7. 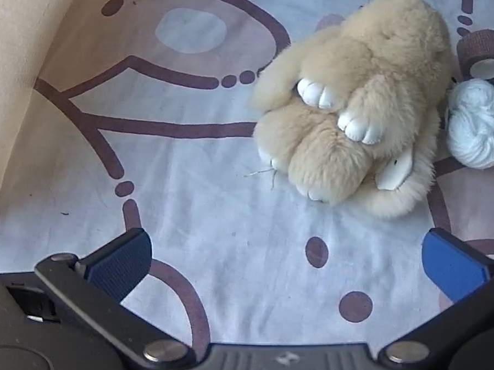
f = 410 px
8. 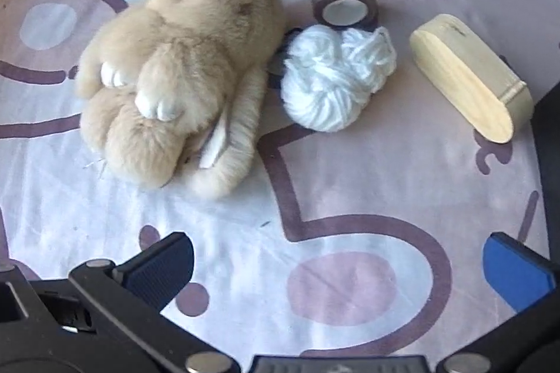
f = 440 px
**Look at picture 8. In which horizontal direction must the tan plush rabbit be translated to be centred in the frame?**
right

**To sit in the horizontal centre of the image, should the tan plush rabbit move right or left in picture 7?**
left

